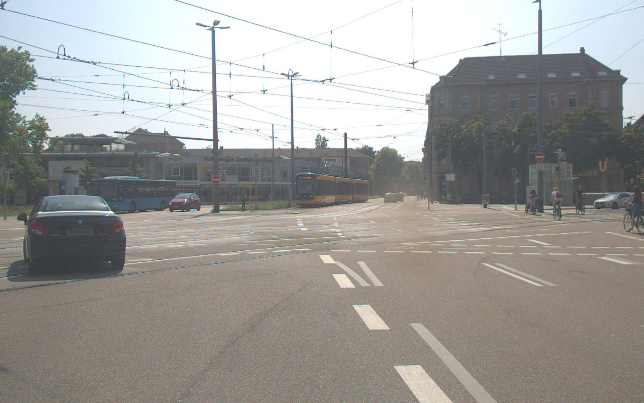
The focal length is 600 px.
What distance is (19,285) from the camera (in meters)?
9.87

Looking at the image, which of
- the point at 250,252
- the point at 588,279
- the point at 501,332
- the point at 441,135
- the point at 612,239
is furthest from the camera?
the point at 441,135

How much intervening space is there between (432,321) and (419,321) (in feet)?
0.53

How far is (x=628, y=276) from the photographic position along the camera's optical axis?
11.3m

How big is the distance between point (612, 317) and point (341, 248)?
8.83 metres

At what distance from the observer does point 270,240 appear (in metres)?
18.6

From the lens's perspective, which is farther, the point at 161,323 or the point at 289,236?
the point at 289,236

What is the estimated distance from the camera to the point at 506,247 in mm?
16377

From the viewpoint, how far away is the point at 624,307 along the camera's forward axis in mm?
8412

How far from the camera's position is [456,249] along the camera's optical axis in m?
15.9

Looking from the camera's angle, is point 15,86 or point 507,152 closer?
point 15,86

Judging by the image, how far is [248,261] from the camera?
506 inches

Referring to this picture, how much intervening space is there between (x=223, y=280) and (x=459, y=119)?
237 feet

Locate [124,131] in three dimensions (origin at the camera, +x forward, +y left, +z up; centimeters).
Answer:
(4728, 1540, 517)

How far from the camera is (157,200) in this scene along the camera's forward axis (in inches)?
2281

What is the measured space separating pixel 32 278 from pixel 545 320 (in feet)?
27.7

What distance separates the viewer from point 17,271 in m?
11.6

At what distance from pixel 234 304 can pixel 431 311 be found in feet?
8.76

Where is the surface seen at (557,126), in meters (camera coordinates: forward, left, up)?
(72.45, -28.74, 8.70)

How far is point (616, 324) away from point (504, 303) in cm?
156

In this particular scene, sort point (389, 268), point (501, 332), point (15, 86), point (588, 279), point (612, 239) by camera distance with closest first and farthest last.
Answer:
1. point (501, 332)
2. point (588, 279)
3. point (389, 268)
4. point (612, 239)
5. point (15, 86)

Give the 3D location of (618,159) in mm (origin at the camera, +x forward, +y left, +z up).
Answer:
(72803, -36379, 4960)

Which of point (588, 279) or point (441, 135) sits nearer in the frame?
point (588, 279)
